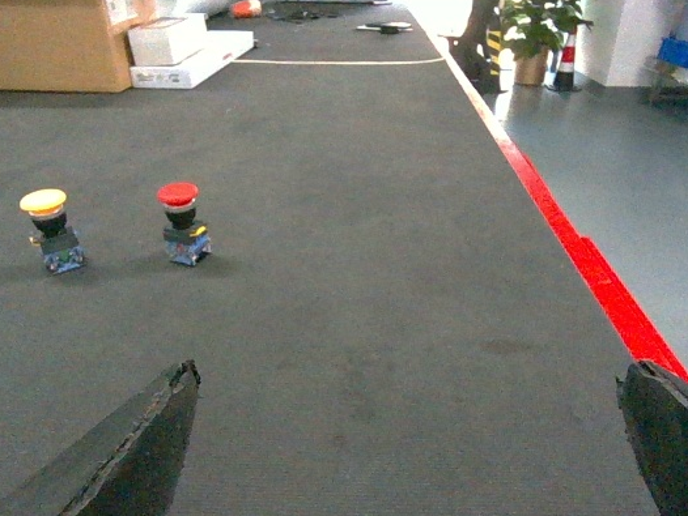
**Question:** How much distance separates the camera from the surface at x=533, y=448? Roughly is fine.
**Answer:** ~35 centimetres

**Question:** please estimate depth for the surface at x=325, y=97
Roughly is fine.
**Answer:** ~113 centimetres

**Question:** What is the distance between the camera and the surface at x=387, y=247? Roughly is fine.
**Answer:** ~58 centimetres

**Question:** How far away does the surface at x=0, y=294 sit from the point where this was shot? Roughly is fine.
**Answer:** ~50 centimetres

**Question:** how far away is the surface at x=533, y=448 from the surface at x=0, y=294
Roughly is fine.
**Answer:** ~48 centimetres

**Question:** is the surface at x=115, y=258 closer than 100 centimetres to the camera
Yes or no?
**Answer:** Yes

